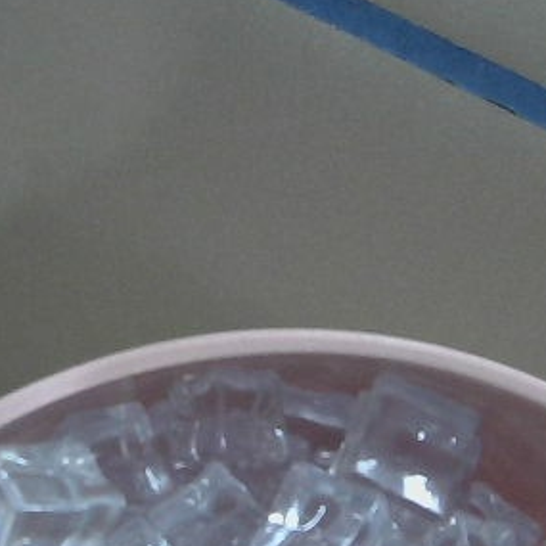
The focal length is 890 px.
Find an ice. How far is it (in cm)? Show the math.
Pixel: (414, 445)
Opposite edges: (391, 496), (434, 393)
Size in pixels = √((434 − 391)² + (496 − 393)²) = 112 px
Actual size ≈ 2.2 cm
Depth = focal length × actual size / size in pixels = 890 × 2.2 / 112 = 17.5 cm
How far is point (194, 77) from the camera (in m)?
0.23
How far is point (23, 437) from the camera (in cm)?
16.3
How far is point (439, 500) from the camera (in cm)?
17.9
